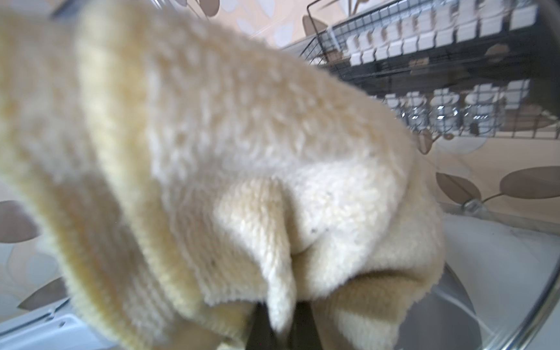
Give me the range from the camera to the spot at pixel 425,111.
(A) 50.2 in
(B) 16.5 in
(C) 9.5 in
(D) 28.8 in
(C) 9.5 in
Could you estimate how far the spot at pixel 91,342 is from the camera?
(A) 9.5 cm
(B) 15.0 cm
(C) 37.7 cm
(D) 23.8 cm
(D) 23.8 cm
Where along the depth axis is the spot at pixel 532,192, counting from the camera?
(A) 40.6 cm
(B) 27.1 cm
(A) 40.6 cm
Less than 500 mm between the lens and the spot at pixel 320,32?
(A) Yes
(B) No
(A) Yes
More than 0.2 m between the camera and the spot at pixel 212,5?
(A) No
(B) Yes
(B) Yes
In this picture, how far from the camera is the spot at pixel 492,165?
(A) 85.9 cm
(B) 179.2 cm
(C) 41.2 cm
(C) 41.2 cm
